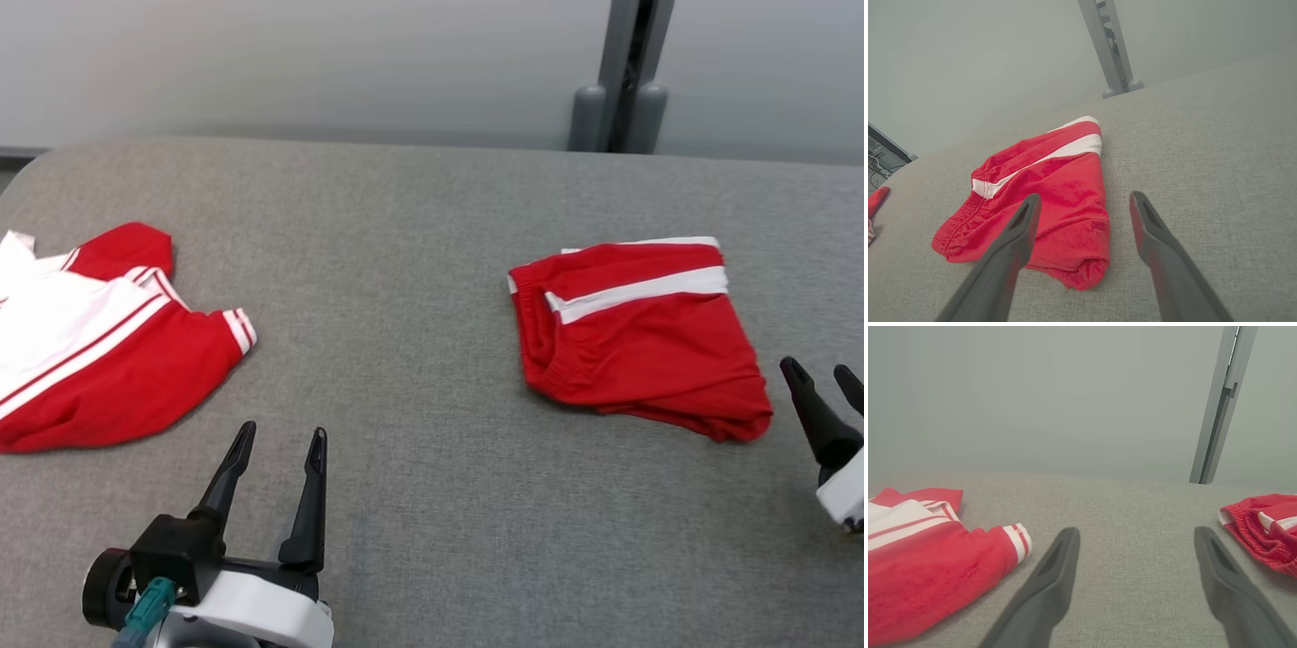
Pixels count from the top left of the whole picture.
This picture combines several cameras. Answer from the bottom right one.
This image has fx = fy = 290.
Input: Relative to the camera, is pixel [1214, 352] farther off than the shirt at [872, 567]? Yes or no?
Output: yes
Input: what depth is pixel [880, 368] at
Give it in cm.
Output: 70.8
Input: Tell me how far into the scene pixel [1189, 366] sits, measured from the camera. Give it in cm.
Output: 62.3
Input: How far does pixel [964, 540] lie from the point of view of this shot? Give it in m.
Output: 0.256
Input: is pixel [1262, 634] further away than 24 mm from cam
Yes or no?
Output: yes
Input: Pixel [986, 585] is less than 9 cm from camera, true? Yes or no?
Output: no
